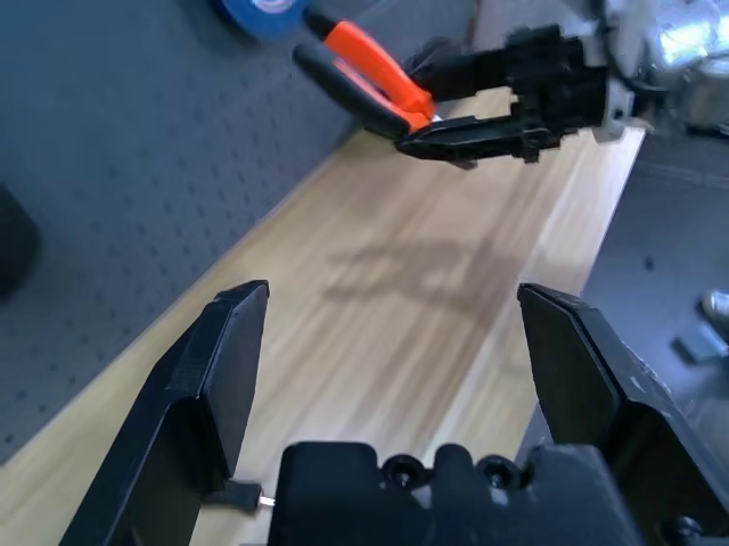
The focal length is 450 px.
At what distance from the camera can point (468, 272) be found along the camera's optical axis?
395 millimetres

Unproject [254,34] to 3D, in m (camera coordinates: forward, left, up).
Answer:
(0.301, 0.073, 0.162)

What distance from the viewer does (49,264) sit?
0.853ft

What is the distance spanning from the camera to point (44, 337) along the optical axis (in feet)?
0.914

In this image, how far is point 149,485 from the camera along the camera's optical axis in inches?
2.69

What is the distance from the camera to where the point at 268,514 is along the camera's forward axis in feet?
0.915

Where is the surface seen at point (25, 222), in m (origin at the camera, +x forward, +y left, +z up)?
(0.239, 0.181, 0.028)

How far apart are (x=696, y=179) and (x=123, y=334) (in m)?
1.597

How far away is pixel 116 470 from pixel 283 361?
28.0 centimetres

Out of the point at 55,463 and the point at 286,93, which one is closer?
the point at 55,463

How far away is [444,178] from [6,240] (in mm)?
370

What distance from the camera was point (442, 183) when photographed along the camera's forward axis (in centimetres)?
46.4

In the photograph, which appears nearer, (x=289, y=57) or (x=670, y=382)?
(x=289, y=57)

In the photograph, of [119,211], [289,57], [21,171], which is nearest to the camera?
[21,171]

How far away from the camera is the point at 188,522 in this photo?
0.082 m

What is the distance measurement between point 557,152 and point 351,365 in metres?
0.345

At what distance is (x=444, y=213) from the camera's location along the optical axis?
0.438 meters

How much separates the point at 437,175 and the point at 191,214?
253mm

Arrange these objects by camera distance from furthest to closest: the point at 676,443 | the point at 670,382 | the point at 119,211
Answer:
1. the point at 670,382
2. the point at 119,211
3. the point at 676,443

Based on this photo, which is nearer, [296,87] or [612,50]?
[612,50]

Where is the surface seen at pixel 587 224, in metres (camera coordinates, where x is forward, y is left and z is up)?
(0.432, -0.217, 0.048)

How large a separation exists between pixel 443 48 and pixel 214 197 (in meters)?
0.386

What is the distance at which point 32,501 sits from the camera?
283 mm
